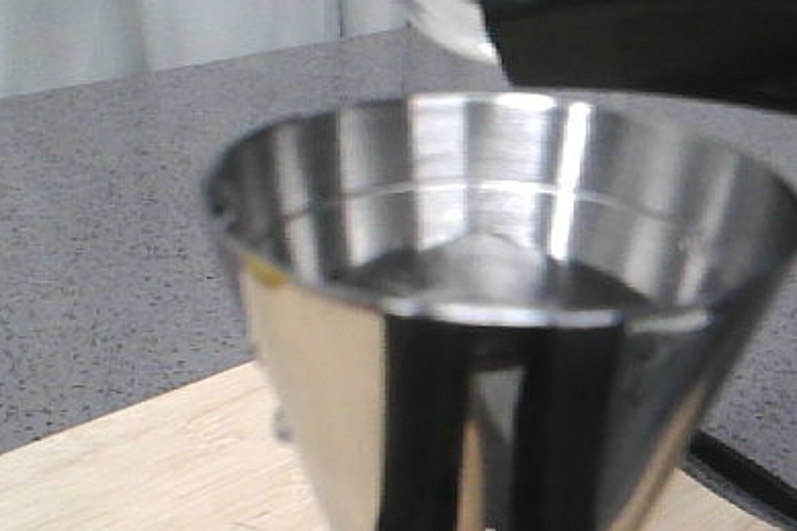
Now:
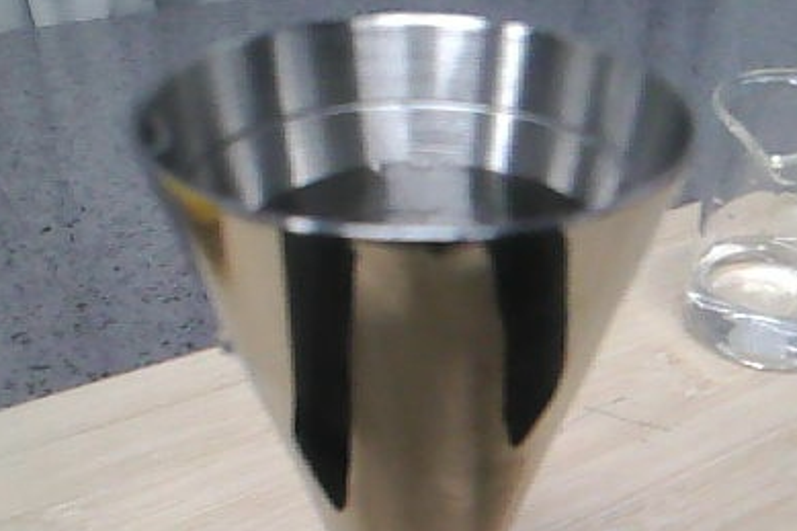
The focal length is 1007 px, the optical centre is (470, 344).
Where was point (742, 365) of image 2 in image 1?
hidden
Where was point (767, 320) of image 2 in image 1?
hidden
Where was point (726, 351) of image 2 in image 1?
hidden
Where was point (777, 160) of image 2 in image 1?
hidden
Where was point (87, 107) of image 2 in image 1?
out of view
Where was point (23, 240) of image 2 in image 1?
out of view
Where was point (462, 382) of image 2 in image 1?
moved
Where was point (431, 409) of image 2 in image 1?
moved
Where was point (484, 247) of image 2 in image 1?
moved
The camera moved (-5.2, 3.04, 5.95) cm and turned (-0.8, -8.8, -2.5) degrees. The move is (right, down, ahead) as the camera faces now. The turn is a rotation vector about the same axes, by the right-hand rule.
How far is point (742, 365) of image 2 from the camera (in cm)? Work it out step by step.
In image 1: hidden, so can't triangulate
Depth ~ 25.6 cm
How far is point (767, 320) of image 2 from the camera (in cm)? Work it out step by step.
In image 1: hidden, so can't triangulate
Depth ~ 25.5 cm
